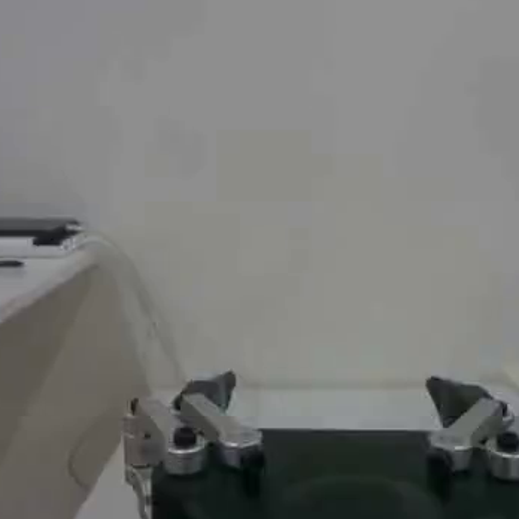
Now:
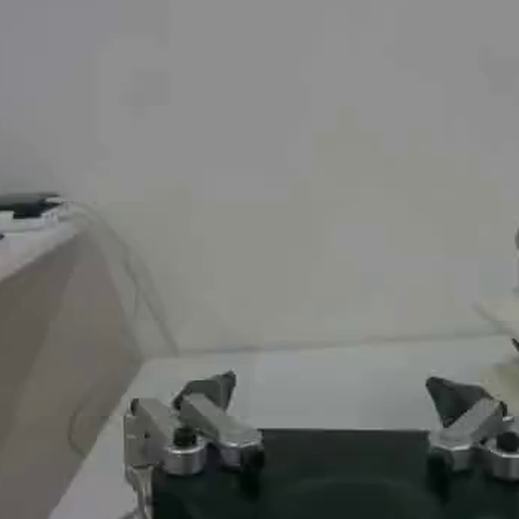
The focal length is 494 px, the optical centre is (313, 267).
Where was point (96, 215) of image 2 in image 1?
[113, 244]
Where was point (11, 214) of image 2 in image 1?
[31, 240]
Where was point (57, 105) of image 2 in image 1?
[83, 134]
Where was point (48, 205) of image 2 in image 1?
[68, 232]
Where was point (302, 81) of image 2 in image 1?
[326, 124]
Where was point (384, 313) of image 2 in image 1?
[395, 358]
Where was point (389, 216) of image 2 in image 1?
[406, 262]
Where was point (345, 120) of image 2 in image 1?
[367, 164]
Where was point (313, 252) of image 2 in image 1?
[328, 293]
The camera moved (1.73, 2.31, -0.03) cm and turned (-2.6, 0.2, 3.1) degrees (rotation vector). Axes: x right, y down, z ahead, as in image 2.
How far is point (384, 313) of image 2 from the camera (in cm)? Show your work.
Match in image 1: (395, 358)
Lens distortion: small
Without the rotation = (395, 358) rotated by (2.6, -0.2, -3.1) degrees = (397, 330)
Shift in y = 330 - 313 = 17 px
Pixels from centre = 330 - 267 = 63 px
Depth = (focal length × move down - pixels from centre × move ahead) / shift = (494 × 2.31 - 63 × (-0.03)) / 17 = (1141.14 - (-1.89)) / 17 = 1143.03 / 17 = 67.2 cm
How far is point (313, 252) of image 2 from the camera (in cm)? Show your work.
Match in image 1: (328, 293)
Lens distortion: small
Without the rotation = (328, 293) rotated by (2.6, -0.2, -3.1) degrees = (327, 270)
Shift in y = 270 - 252 = 18 px
Pixels from centre = 270 - 267 = 3 px
Depth = (focal length × move down - pixels from centre × move ahead) / shift = (494 × 2.31 - 3 × (-0.03)) / 18 = (1141.14 - (-0.09)) / 18 = 1141.23 / 18 = 63.4 cm
